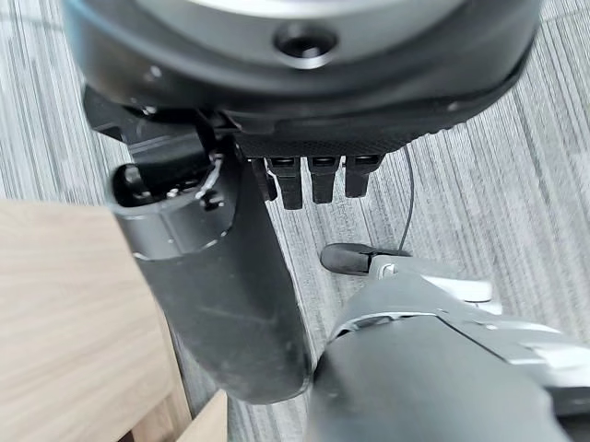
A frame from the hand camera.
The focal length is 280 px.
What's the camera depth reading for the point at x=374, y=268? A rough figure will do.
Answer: 44 centimetres.
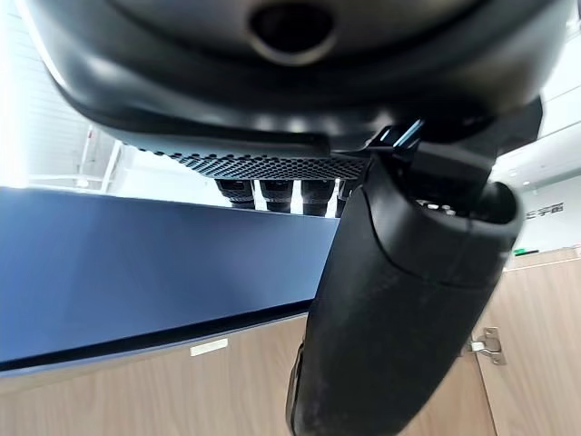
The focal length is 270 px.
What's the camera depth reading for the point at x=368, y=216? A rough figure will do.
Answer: 6 centimetres.
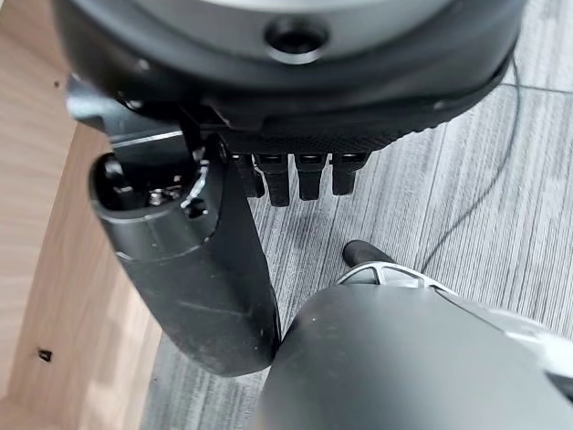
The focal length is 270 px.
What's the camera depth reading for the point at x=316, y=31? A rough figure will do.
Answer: 4 centimetres.
